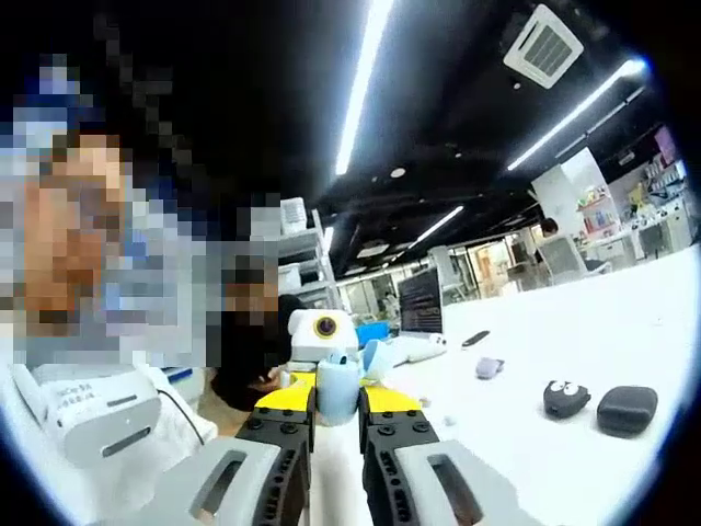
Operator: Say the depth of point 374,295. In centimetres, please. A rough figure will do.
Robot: It's 612cm away.
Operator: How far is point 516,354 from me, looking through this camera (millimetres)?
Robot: Looks like 375mm.
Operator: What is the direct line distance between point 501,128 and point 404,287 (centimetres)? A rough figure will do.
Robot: I'd say 307cm.
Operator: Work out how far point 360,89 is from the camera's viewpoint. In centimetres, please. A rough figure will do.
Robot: 146cm or so.
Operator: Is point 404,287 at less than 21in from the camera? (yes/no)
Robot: No
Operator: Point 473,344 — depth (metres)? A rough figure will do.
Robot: It's 0.55m away.
